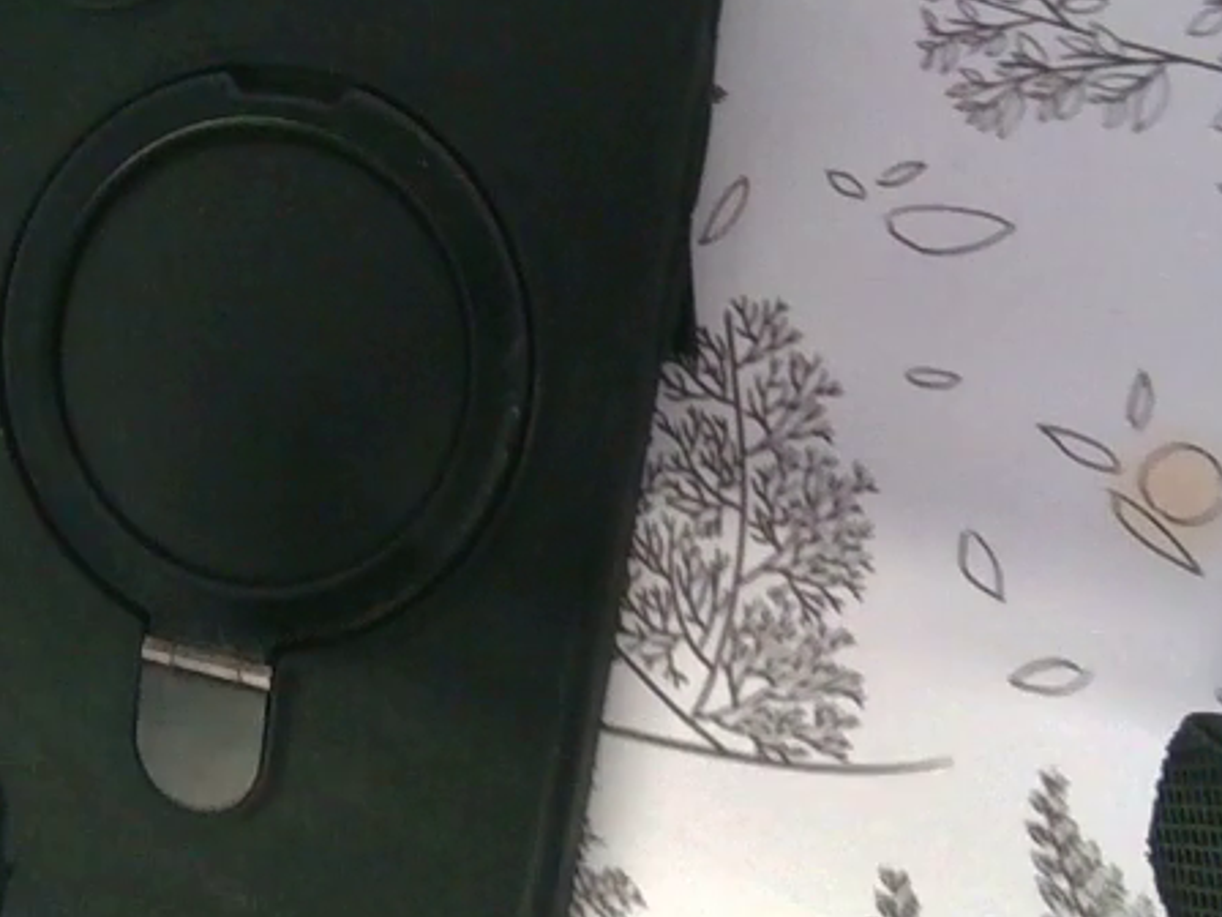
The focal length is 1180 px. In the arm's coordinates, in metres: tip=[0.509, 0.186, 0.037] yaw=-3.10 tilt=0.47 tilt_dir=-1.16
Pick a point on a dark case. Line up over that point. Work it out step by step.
Dark case: pixel (331, 140)
Going straight down, the gripper lands at: (635, 714)
Offset right in the image ≈ -0.026 m
Offset up in the image ≈ 0.057 m
Image right, in the arm's axes = (cos(yaw), sin(yaw)) = (cos(-3.10), sin(-3.10)) = (-0.999, -0.042)
Image up, in the arm's axes = (-sin(yaw), cos(yaw)) = (0.042, -0.999)
Move = offset right × image right + offset up × image up = -0.026 × (-0.999, -0.042) + 0.057 × (0.042, -0.999) = (0.028, -0.056) m
Goal = tip + move = (0.509, 0.186) + (0.028, -0.056) = (0.537, 0.130) m
Distance to move = √(0.028² + (-0.056)²) = 0.063 m
Lined up to begin with (within 0.02 m)? 0.063 ≥ 0.02, so no
